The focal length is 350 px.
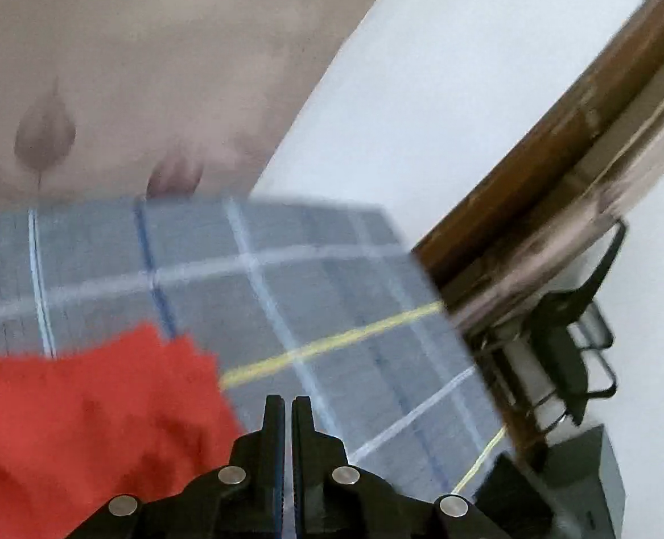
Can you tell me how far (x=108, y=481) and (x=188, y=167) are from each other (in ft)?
0.942

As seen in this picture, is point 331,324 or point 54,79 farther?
point 331,324

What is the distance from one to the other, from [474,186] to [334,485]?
2.385 ft

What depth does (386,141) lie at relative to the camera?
447 millimetres

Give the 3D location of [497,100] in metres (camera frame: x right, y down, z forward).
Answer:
(0.266, -0.271, 0.465)

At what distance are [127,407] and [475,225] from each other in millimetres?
905

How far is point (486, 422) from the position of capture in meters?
0.434

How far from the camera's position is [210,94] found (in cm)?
25.8

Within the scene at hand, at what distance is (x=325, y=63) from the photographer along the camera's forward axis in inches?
11.21

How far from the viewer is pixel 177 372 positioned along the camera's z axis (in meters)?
0.206

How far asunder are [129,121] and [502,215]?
958 mm

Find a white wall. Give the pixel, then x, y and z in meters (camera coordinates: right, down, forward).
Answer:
(454,117), at (0.184, -0.226, 0.461)

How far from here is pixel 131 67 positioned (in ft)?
0.623

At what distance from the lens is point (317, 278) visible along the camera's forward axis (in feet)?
1.301

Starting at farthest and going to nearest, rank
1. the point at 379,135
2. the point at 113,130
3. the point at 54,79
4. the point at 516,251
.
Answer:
the point at 516,251 → the point at 379,135 → the point at 113,130 → the point at 54,79

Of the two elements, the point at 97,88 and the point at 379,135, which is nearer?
the point at 97,88

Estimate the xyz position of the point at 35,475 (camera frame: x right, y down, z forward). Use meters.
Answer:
(-0.168, 0.115, 0.120)

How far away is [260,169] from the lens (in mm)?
379

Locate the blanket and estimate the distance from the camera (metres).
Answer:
[340,293], 0.407 metres
